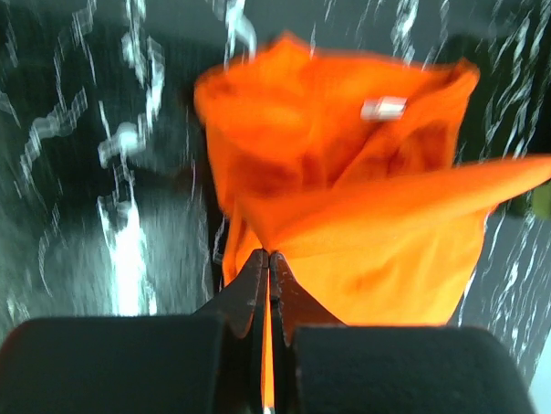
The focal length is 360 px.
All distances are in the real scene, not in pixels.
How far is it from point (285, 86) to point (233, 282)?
13.0cm

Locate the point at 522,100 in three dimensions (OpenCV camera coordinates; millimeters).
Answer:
(259, -112, 373)

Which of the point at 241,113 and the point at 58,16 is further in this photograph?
the point at 241,113

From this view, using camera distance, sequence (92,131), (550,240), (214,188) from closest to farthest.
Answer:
(92,131) → (214,188) → (550,240)

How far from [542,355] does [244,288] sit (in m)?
0.848

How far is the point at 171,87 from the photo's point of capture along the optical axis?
0.172 m

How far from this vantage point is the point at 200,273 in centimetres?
20.8

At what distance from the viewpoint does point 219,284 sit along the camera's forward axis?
217 millimetres

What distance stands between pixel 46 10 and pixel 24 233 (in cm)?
9.1

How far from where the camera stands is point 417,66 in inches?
10.48

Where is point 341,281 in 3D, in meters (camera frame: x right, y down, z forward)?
(0.042, 0.048, 0.227)

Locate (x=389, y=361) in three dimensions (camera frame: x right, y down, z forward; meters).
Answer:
(0.010, 0.014, 0.031)

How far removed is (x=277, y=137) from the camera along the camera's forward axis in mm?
193

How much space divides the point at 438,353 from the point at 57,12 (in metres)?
0.173

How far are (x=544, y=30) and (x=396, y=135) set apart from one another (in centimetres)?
25.8

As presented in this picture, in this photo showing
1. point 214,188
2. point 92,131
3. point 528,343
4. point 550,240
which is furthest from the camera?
point 528,343

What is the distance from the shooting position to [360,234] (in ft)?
0.568

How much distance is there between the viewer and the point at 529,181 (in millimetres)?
228

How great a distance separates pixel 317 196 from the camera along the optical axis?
175 millimetres

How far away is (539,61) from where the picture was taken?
0.372 meters

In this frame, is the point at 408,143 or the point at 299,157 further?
the point at 408,143

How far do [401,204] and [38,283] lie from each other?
0.179 meters

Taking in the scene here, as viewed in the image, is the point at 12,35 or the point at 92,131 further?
the point at 92,131
